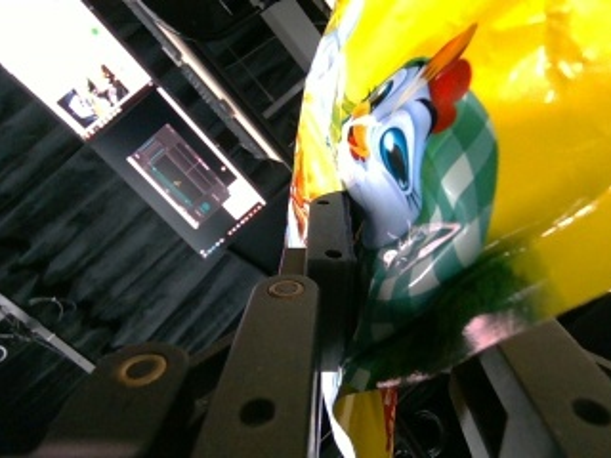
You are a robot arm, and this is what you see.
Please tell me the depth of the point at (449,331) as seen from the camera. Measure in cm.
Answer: 6.7 centimetres
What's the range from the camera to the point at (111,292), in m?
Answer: 2.147 metres
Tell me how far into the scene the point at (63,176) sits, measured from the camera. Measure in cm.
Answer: 201.9 centimetres
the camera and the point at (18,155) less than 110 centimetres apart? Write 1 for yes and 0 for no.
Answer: 0
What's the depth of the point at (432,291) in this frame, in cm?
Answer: 7.1 centimetres
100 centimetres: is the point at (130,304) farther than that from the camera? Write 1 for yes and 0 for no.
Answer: 1
